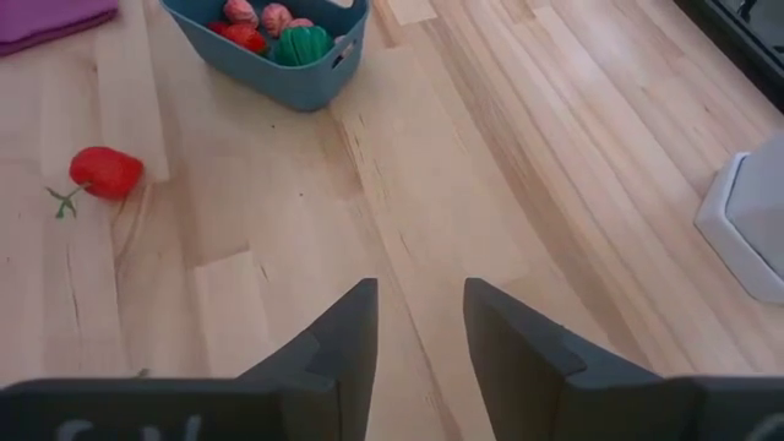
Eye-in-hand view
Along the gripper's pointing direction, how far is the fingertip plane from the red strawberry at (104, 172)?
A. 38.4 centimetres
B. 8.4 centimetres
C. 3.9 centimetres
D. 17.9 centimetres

D. 17.9 centimetres

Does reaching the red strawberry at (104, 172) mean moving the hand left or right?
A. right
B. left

B. left

